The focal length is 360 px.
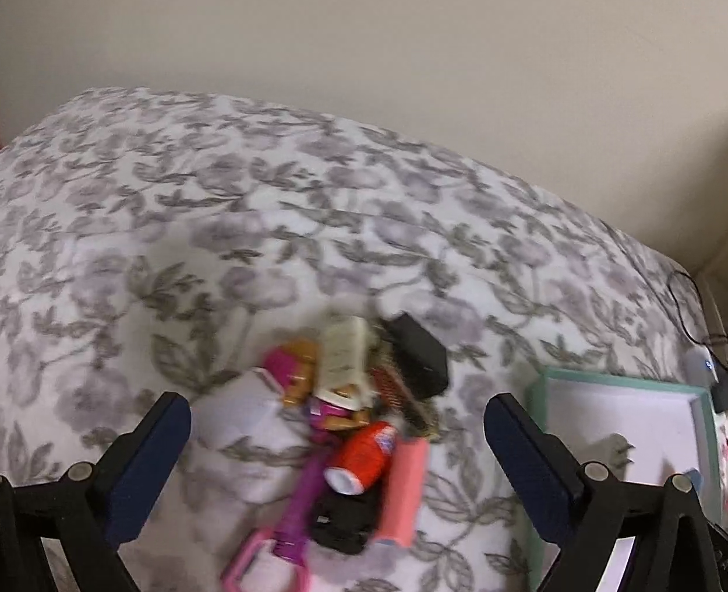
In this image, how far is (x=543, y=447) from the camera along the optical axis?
7.9 centimetres

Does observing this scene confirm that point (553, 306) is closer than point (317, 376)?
No

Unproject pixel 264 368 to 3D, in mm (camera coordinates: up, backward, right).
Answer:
(-46, -218, -63)

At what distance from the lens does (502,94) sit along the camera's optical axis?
1.351 ft

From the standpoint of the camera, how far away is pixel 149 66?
0.480 meters

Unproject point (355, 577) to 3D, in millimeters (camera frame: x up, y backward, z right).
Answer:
(-176, -174, -1)

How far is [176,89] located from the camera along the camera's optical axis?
509mm

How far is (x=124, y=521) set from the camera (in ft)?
0.185

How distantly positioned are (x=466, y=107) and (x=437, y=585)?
0.531 meters

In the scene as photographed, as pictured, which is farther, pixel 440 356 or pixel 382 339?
pixel 440 356

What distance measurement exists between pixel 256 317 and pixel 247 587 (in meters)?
0.199

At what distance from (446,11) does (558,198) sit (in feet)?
1.001

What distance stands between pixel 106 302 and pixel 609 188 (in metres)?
0.669

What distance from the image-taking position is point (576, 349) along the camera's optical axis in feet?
1.007

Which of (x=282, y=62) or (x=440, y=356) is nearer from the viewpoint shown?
(x=440, y=356)

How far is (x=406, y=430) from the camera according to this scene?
240mm

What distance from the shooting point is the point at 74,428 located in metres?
0.184

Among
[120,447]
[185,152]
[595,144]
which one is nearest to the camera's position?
[120,447]

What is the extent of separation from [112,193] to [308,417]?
339 millimetres

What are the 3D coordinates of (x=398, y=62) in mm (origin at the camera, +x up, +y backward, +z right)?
(321, -418, 54)

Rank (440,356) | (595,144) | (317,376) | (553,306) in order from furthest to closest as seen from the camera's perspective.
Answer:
(595,144), (553,306), (440,356), (317,376)

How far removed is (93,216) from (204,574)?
1.178 ft

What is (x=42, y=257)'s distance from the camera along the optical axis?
25.6 centimetres
